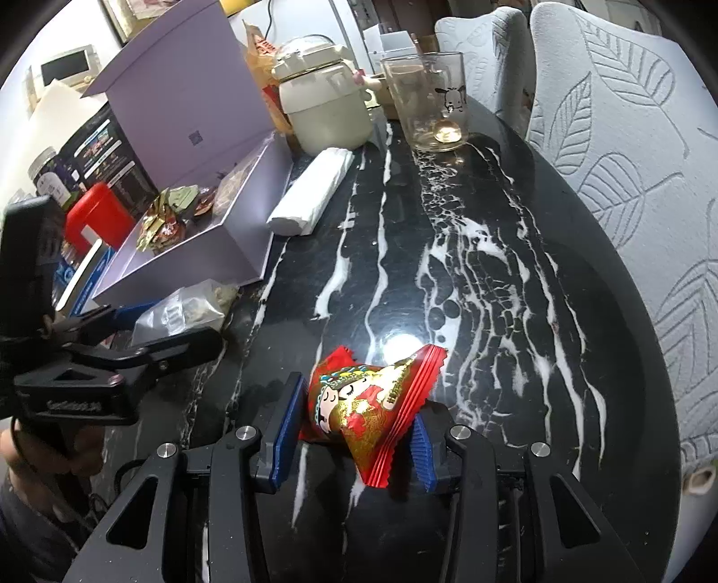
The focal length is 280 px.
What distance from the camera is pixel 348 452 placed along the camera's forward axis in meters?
0.12

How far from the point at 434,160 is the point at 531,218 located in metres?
0.12

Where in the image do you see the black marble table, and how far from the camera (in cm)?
[471, 269], 15.6 cm

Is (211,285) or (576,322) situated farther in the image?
(211,285)

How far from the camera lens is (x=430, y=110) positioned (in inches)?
8.43

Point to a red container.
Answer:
(97, 211)

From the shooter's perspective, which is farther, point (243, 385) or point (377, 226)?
point (377, 226)

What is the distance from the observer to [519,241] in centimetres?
15.7

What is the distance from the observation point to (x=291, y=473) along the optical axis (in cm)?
11.7

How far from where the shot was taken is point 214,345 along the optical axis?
5.17 inches

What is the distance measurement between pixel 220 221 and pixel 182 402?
0.21 meters

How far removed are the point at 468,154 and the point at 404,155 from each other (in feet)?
0.23

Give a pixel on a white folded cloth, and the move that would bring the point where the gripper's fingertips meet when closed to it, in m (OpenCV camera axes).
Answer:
(314,193), offset (-0.035, -0.136, 0.101)

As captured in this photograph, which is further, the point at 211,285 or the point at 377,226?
the point at 377,226

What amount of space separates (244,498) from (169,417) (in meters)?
0.16

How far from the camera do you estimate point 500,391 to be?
0.367ft

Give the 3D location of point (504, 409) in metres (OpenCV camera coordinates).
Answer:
(0.069, 0.047, 0.106)

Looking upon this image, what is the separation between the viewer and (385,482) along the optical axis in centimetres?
8.5

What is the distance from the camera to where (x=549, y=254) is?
144 mm

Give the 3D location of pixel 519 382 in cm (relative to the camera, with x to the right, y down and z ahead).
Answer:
(7.9, 3.6, 11.1)
